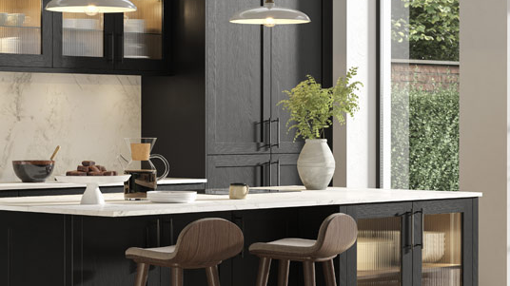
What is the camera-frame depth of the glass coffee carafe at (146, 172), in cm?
525.8
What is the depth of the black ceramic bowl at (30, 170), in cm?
716.4
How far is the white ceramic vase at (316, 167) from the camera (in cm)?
599.2
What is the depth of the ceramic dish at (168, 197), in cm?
506.6
